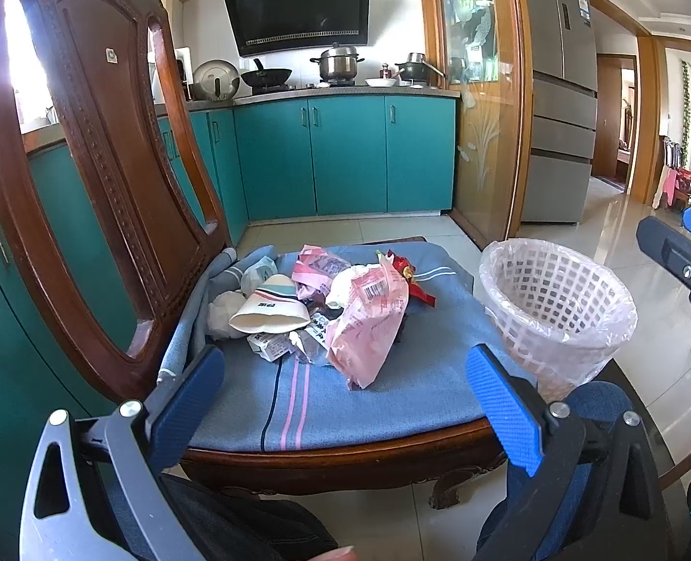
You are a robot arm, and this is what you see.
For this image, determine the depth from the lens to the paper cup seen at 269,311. 1.1 feet
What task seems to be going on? Clearing trash into a bin
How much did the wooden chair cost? Can't tell from the photo
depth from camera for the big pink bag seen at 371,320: 0.9 feet
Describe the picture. A gripper with blue pads faces a carved wooden chair whose blue striped cushion holds a pile of wrappers, crumpled white wads and a paper cup, with a lined white basket beside it and teal kitchen cabinets behind.
